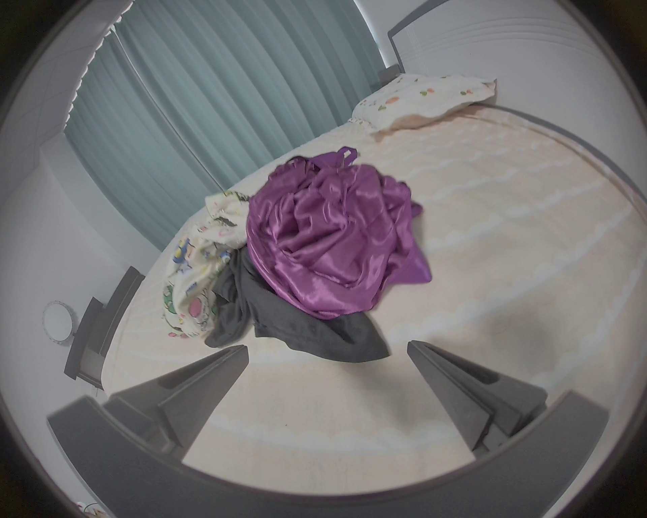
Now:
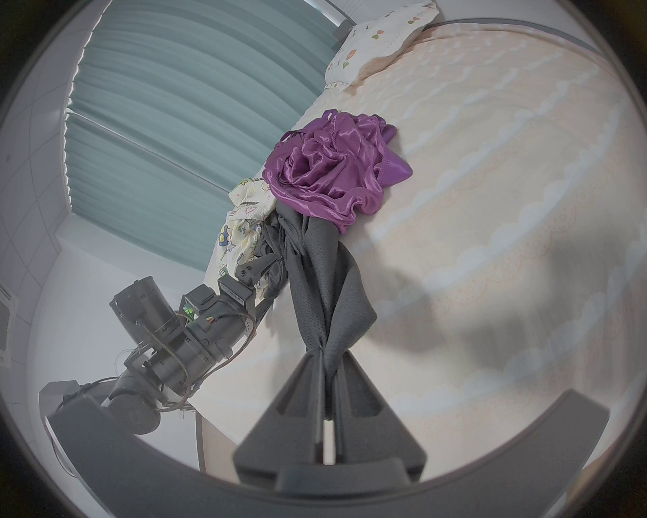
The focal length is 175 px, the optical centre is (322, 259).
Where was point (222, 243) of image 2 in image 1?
[177, 259]
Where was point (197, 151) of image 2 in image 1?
[203, 130]
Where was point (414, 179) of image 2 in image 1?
[431, 290]
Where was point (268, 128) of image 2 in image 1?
[280, 138]
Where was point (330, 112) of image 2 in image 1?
[348, 150]
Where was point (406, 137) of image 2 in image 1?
[432, 227]
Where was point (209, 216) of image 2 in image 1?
[188, 198]
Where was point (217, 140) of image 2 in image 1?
[227, 127]
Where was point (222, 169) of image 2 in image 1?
[219, 158]
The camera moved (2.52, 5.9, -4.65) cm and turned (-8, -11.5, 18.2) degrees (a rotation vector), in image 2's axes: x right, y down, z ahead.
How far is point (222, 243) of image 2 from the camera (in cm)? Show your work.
Match in image 1: (177, 259)
Lens distortion: too large to triangulate
Depth by eye ≈ 30.5 cm
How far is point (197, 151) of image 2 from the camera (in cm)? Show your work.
Match in image 1: (203, 130)
Lens distortion: too large to triangulate
Depth by eye ≈ 119.6 cm
